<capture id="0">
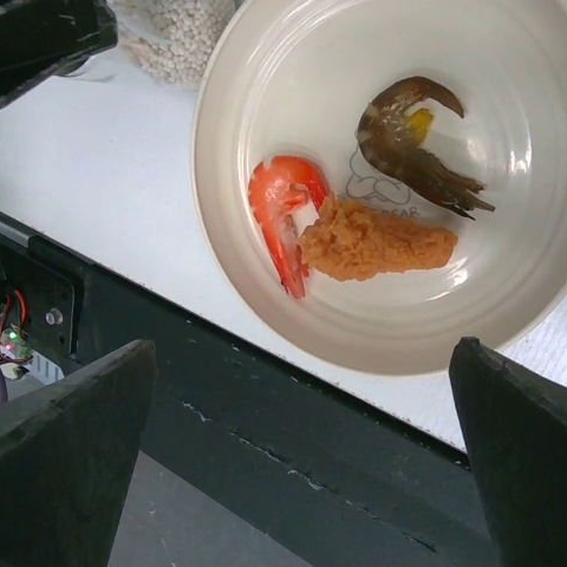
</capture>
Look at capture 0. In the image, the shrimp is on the right.
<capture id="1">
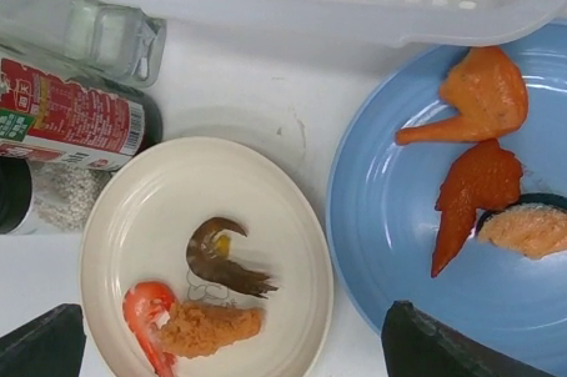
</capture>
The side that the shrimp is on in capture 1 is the left.
